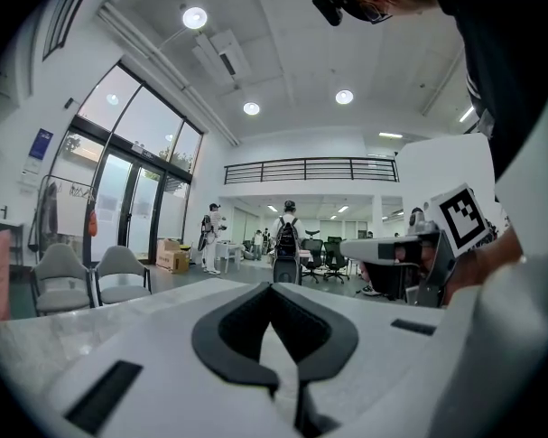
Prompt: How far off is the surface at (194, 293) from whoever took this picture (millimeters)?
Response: 561

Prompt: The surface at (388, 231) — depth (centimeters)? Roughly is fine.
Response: 635

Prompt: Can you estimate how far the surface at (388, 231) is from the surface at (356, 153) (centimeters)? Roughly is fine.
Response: 520

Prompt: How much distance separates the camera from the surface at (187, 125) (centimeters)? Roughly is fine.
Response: 328

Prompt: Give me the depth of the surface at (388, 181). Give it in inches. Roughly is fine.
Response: 140

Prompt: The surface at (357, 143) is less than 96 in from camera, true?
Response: no

